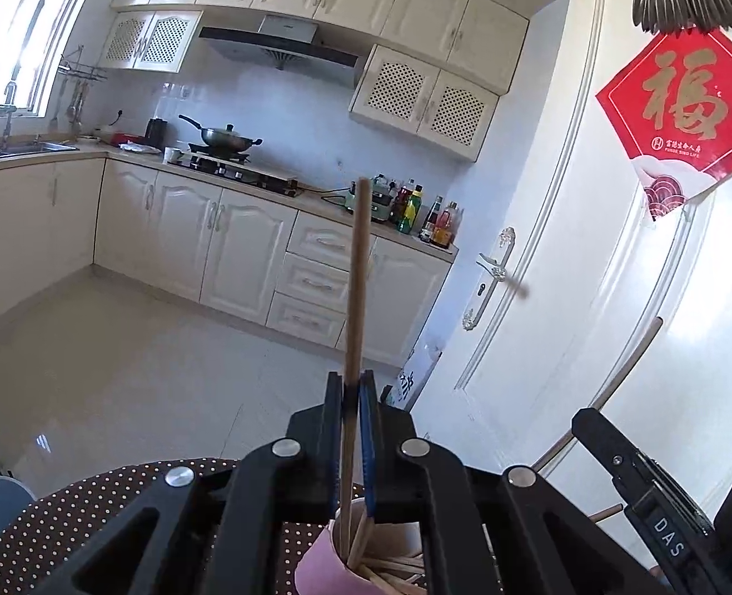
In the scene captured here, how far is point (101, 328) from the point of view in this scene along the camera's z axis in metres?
1.260

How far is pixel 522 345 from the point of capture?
0.586m

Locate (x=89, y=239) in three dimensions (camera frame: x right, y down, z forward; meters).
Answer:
(-1.592, -0.333, 1.495)

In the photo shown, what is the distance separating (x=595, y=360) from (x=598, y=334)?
0.038 m

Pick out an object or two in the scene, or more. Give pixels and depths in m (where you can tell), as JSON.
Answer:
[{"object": "wooden chopstick", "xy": [358, 275]}, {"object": "brown dotted table", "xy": [70, 514]}, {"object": "pink cup", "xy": [331, 581]}, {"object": "white door", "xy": [625, 286], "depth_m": 0.388}]

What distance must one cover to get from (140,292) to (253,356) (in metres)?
0.808

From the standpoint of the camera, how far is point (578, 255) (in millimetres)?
496

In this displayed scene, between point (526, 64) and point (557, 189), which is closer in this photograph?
point (557, 189)

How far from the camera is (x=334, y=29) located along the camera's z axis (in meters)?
1.409

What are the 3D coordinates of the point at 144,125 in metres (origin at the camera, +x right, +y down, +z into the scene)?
(-1.484, -1.168, 1.759)

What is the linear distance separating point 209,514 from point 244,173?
181.8 centimetres

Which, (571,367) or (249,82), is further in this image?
(249,82)

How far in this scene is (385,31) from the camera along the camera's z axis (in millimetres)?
1376

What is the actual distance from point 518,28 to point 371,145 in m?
1.188

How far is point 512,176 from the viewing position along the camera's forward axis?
1346mm

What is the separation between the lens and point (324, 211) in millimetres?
1601

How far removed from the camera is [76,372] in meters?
0.975

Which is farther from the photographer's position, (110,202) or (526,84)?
(110,202)
